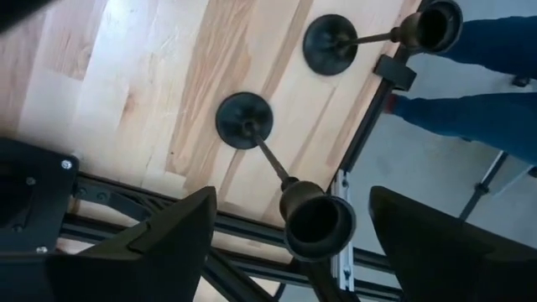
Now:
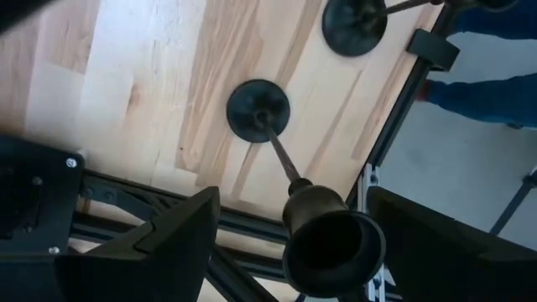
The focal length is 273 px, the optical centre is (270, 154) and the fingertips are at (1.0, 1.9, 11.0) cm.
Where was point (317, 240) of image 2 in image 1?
[308, 219]
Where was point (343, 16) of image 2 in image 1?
[321, 41]
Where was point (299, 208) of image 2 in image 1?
[293, 197]
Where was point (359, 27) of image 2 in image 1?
[334, 51]
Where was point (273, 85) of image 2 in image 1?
[258, 98]
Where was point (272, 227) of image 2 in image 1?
[255, 227]
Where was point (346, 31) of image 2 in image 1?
[323, 54]
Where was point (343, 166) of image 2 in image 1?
[319, 171]
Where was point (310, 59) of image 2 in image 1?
[291, 76]
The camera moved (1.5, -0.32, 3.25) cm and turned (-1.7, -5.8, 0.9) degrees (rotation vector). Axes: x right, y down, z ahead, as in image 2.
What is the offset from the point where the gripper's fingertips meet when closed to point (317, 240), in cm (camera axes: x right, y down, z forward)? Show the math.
In image 1: (308, 219)
Lens distortion: small
With the camera's turn undone = (308, 219) rotated by (1.7, 5.8, -0.9) degrees = (337, 211)
Parallax in y = 211 - 240 = -29 px
Pixels from centre = 211 - 154 = 57 px
Depth = (focal length · move down - pixels from centre · move ahead) / parallax = (273 · (-0.32) - 57 · 3.25) / (-29) = (-87.36 - 185.25) / (-29) = -272.61 / (-29) = 9.4 cm
Right of the camera = (x - centre x) · depth / focal length = (317 - 270) · 9.4 / 273 = 1.6 cm
Down from the camera = (y - centre y) · depth / focal length = (240 - 154) · 9.4 / 273 = 3.0 cm
From the fingertips = (right, down, depth) - fingertips = (1.6, 3.0, 9.4) - (1.0, 1.9, 11.0) = (0.6, 1.1, -1.6) cm
Between the fingers? yes
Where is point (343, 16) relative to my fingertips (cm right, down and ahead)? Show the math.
In image 1: (321, 41)
Lens distortion: small, but the point shifts too little to triangulate reliably
Depth ≈ 28.5 cm
Right of the camera = (x - centre x) · depth / focal length = (343 - 270) · 28.5 / 273 = 7.6 cm
Down from the camera = (y - centre y) · depth / focal length = (16 - 154) · 28.5 / 273 = -14.4 cm
From the fingertips = (right, down, depth) - fingertips = (7.6, -14.4, 28.5) - (1.0, 1.9, 11.0) = (6.6, -16.3, 17.5) cm
Between the fingers? no
